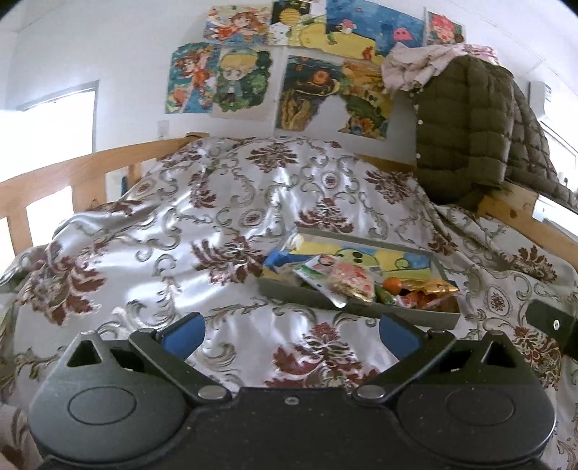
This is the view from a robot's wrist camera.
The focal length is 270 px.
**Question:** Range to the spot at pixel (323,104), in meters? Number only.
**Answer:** 1.122

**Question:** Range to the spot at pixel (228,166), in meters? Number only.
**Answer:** 0.794

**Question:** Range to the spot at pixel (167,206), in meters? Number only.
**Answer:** 0.480

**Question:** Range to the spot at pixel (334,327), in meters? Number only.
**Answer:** 0.393

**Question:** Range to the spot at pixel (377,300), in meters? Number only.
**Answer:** 0.417

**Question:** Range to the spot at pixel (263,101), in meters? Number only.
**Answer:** 1.111

